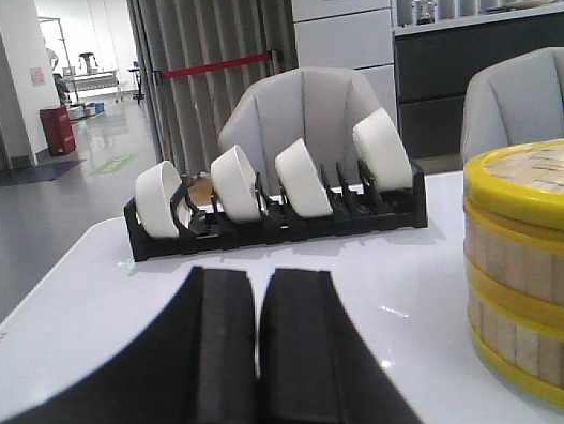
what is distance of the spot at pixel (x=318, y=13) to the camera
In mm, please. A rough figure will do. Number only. 3139
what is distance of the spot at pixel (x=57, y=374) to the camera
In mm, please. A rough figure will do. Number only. 490
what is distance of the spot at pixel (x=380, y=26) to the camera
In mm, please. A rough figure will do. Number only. 3140
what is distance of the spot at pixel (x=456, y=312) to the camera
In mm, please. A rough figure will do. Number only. 508
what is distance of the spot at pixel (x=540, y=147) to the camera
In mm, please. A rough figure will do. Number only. 429
